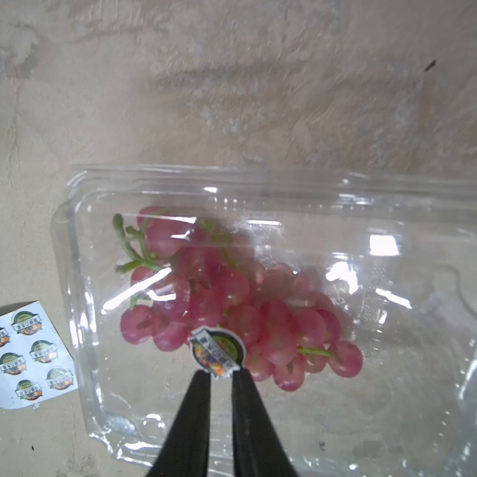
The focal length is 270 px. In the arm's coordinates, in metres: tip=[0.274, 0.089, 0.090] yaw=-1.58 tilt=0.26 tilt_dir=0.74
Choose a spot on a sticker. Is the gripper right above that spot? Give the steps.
Sticker: at (217, 352)
Where the gripper would land: (228, 368)
Gap right in the image ~ -0.004 m
Gap up in the image ~ 0.007 m
Image right, in the arm's axes = (cos(yaw), sin(yaw)) = (cos(-1.58), sin(-1.58)) = (-0.009, -1.000)
Image up, in the arm's axes = (-sin(yaw), cos(yaw)) = (1.000, -0.009)
Move = gap right * image right + gap up * image up = -0.004 * (-0.009, -1.000) + 0.007 * (1.000, -0.009) = (0.007, 0.004) m
Goal = tip + move = (0.274, 0.089) + (0.007, 0.004) = (0.281, 0.093) m
Distance to move = sqrt(0.007**2 + 0.004**2) = 0.008 m
Lined up (within 0.02 m)? 0.008 < 0.02, so yes
